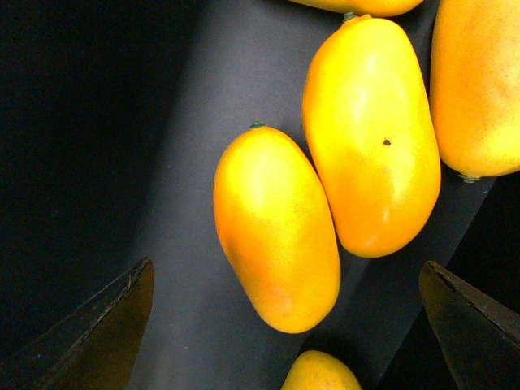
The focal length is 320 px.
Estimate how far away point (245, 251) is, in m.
0.15
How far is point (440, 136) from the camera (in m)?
0.15
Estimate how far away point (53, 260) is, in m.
0.24
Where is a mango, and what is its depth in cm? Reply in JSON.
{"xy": [276, 227], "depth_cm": 14.5}
